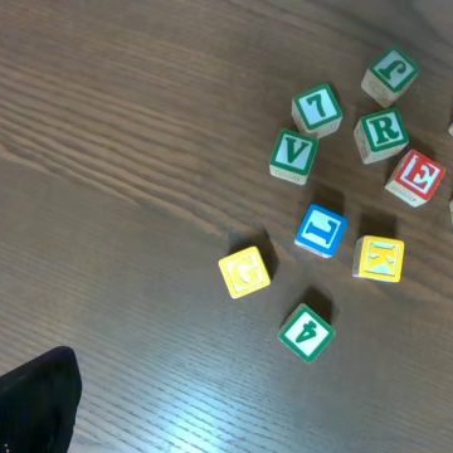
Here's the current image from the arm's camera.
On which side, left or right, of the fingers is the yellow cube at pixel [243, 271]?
Looks like left.

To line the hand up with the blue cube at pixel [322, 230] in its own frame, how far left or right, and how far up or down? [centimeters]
It's 3.6 centimeters right and 6.2 centimeters down in the gripper's frame.

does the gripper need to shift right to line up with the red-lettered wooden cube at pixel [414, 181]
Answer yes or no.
Yes

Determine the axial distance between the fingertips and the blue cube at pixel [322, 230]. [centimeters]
Estimated 19.6 centimeters.

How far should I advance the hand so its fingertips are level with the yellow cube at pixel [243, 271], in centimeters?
18.0 centimeters forward.

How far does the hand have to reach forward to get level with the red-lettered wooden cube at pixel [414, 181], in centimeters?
About 21.5 centimeters.

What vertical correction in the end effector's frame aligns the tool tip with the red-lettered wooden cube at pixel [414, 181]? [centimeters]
The gripper should go 3.1 centimeters down.

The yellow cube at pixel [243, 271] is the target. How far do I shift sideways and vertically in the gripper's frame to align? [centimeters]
Go 2.1 centimeters left and 8.6 centimeters down.

